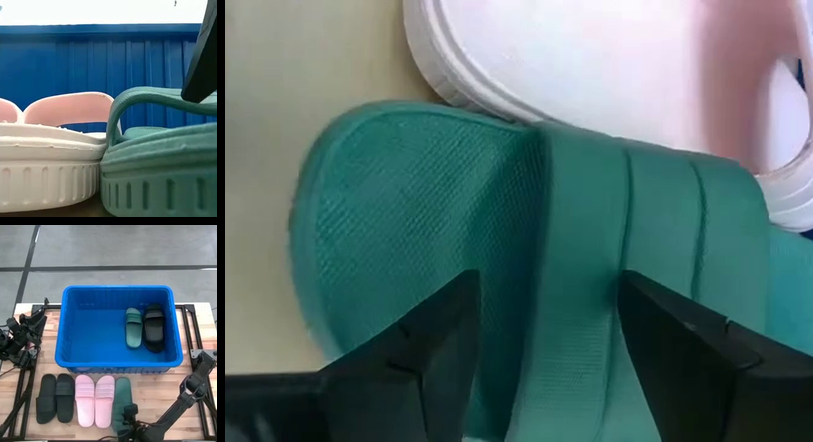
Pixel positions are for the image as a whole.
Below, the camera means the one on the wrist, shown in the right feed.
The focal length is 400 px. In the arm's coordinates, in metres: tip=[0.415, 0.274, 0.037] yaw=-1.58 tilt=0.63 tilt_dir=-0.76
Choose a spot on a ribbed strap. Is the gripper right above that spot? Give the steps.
Ribbed strap: pixel (647, 221)
Where the gripper would land: (559, 288)
Offset right in the image ≈ 0.021 m
Offset up in the image ≈ 0.018 m
Image right, in the arm's axes = (cos(yaw), sin(yaw)) = (cos(-1.58), sin(-1.58)) = (-0.009, -1.000)
Image up, in the arm's axes = (-sin(yaw), cos(yaw)) = (1.000, -0.009)
Move = offset right · image right + offset up · image up = 0.021 · (-0.009, -1.000) + 0.018 · (1.000, -0.009) = (0.018, -0.021) m
Goal = tip + move = (0.415, 0.274) + (0.018, -0.021) = (0.433, 0.253) m
Length of the move = √(0.018² + (-0.021)²) = 0.028 m
Lined up (within 0.02 m)? 0.028 ≥ 0.02, so no
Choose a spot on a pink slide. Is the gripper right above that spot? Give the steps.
Pink slide: pixel (622, 74)
Where the gripper would land: (559, 288)
Offset right in the image ≈ 0.046 m
Offset up in the image ≈ 0.080 m
Image right, in the arm's axes = (cos(yaw), sin(yaw)) = (cos(-1.58), sin(-1.58)) = (-0.009, -1.000)
Image up, in the arm's axes = (-sin(yaw), cos(yaw)) = (1.000, -0.009)
Move = offset right · image right + offset up · image up = 0.046 · (-0.009, -1.000) + 0.080 · (1.000, -0.009) = (0.080, -0.047) m
Goal = tip + move = (0.415, 0.274) + (0.080, -0.047) = (0.495, 0.227) m
Length of the move = √(0.080² + (-0.047)²) = 0.093 m
Lined up (within 0.02 m)? 0.093 ≥ 0.02, so no
